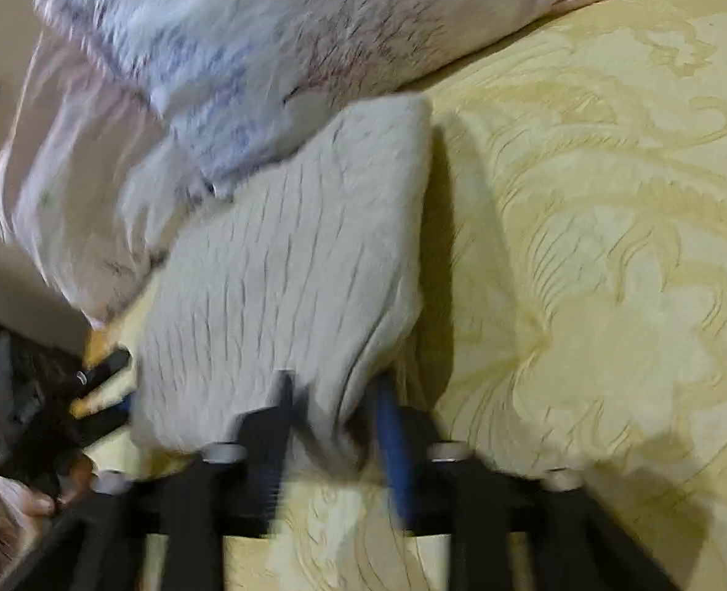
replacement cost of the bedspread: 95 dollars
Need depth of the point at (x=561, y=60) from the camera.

Around 18.1 centimetres.

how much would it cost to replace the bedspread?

95 dollars

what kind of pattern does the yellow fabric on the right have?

it has a swirly floral pattern with leafy curves and a big flower shape.

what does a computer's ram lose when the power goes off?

the data stored in it

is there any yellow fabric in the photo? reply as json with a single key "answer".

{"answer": "yes"}

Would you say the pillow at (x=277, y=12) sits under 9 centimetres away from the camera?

No.

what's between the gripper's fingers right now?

a cream ribbed knit cloth

